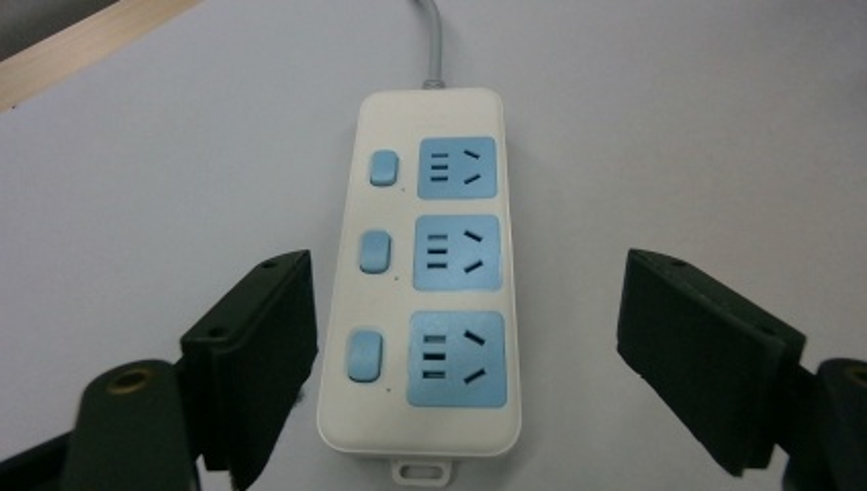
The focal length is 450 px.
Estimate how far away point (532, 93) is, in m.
0.261
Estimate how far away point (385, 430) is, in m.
0.154
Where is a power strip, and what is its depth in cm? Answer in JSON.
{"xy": [420, 393], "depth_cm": 15.8}
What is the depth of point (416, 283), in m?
0.177
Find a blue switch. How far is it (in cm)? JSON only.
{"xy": [364, 342], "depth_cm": 16.7}
